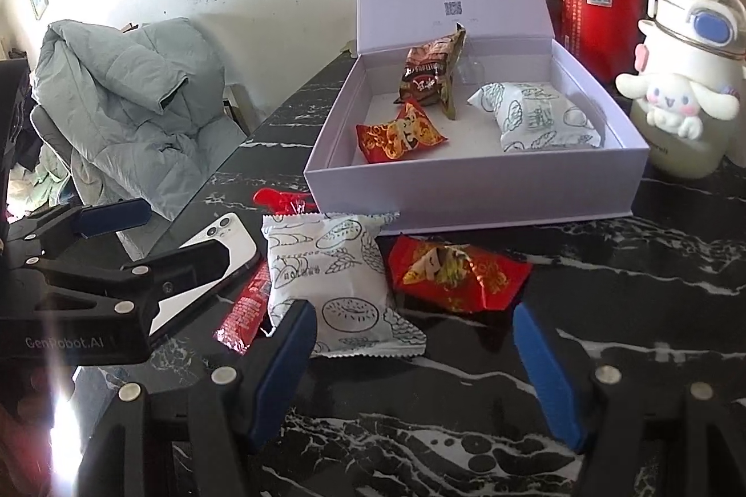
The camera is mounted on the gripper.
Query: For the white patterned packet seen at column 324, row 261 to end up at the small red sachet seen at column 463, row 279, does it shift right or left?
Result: right
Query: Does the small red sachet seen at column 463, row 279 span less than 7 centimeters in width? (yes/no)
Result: yes
